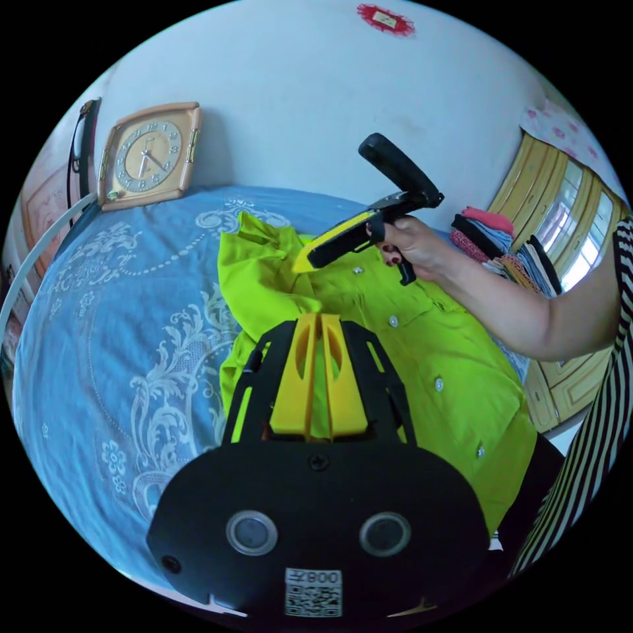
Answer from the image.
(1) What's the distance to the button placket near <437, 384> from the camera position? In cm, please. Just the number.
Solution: 25.6
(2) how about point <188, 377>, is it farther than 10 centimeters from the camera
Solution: yes
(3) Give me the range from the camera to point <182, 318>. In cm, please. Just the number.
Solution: 21.9
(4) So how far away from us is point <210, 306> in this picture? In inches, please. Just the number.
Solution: 9.5
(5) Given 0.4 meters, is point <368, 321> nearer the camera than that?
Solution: yes
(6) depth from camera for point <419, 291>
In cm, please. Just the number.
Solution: 41.5
